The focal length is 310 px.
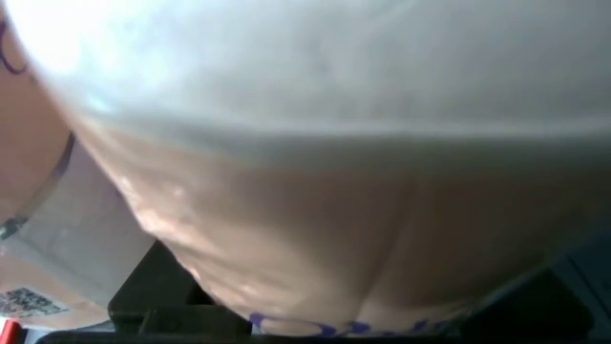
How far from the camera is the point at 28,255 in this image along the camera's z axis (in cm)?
12.0

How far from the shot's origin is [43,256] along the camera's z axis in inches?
4.85

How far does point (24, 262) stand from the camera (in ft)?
0.397
